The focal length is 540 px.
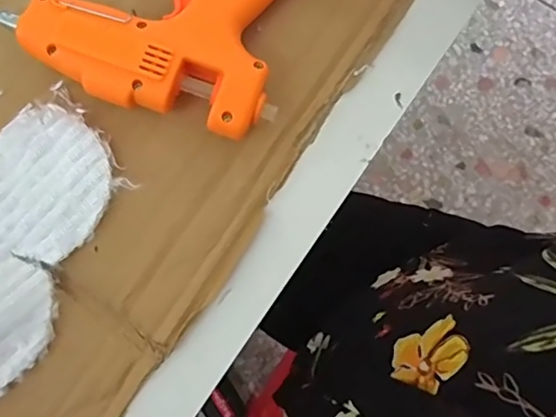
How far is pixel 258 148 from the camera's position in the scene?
0.253 m

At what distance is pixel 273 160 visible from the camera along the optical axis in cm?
25.4

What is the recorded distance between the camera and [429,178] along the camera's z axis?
43.40 inches

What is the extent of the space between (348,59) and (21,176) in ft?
0.537

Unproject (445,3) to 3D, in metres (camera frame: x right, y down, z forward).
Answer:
(0.088, -0.109, 0.284)

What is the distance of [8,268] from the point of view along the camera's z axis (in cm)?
22.6

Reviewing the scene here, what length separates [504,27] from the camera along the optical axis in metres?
1.170

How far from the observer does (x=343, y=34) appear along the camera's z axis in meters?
0.265

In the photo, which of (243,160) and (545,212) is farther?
(545,212)

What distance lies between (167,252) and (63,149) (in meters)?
0.066

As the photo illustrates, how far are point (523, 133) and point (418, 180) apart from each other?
24.6 cm

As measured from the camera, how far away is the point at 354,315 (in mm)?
386

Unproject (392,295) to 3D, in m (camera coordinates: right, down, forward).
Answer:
(0.072, 0.054, 0.363)

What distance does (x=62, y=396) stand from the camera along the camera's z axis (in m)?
0.232

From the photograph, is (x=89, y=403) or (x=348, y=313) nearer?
(x=89, y=403)

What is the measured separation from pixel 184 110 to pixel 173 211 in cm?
4.9

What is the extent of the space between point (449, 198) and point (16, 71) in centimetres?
97.8

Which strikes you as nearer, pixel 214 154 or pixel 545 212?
pixel 214 154

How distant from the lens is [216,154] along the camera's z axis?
0.252 m

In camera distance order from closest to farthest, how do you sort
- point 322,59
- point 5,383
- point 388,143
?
1. point 5,383
2. point 322,59
3. point 388,143

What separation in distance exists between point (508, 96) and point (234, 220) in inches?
41.67

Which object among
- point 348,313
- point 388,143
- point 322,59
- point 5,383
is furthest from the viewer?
point 388,143

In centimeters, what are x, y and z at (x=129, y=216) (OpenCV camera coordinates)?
(-6.7, 0.3, 24.0)
